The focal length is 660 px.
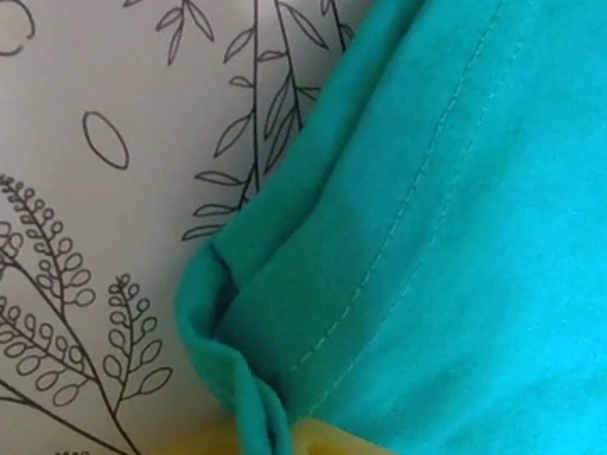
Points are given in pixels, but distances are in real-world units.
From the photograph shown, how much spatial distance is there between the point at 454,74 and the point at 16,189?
0.202 ft

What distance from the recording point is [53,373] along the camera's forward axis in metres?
0.078

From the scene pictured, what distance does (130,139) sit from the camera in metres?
0.077

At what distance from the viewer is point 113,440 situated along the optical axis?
0.084 m

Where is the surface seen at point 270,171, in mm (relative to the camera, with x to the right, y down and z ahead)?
(-5, -8, 90)

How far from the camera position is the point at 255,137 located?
87mm

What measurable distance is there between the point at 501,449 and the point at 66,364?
0.080m

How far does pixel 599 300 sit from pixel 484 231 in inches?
1.47

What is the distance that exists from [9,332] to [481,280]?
72mm

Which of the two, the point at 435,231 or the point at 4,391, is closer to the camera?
the point at 4,391

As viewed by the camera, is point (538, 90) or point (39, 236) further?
point (538, 90)

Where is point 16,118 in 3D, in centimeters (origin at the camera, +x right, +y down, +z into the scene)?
(-3.2, -1.2, 7.0)

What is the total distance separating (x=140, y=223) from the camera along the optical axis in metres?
0.080

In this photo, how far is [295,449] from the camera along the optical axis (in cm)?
8.3

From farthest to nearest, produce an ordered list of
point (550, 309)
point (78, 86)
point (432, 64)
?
point (550, 309)
point (432, 64)
point (78, 86)

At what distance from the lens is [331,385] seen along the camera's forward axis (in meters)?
0.091

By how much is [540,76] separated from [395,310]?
0.045 m

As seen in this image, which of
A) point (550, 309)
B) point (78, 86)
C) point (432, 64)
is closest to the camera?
point (78, 86)

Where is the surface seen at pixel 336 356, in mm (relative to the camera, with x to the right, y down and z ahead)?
(4, 18, 91)

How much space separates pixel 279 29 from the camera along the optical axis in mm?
86

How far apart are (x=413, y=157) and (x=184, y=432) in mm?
50

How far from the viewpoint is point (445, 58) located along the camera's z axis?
9.5cm

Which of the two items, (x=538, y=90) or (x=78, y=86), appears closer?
(x=78, y=86)
